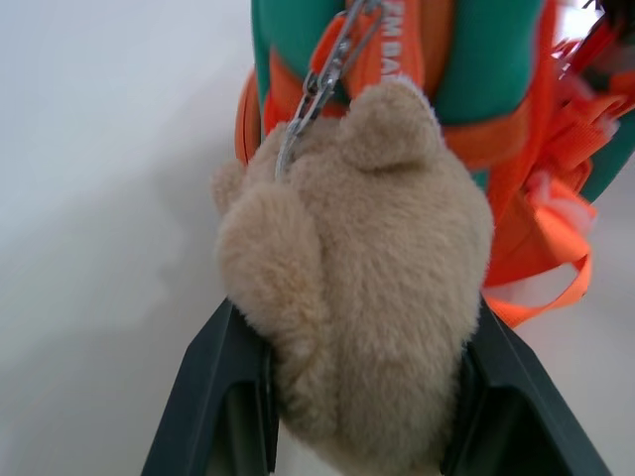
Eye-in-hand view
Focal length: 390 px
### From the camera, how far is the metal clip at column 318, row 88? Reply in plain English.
In this image, the depth of the metal clip at column 318, row 88 is roughly 82 millimeters.

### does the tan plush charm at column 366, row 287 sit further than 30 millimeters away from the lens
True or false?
True.

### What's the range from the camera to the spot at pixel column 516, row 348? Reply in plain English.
The z-distance from the camera to the spot at pixel column 516, row 348 is 66 millimeters.

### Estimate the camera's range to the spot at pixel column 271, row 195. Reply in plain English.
The distance from the camera to the spot at pixel column 271, row 195 comes out to 70 millimeters.

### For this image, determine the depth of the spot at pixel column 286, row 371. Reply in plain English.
Seen from the camera, the spot at pixel column 286, row 371 lies at a depth of 64 millimeters.

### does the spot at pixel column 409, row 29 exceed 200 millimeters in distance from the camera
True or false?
False.

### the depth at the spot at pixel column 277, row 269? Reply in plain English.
From the lens, the spot at pixel column 277, row 269 is about 65 millimeters away.

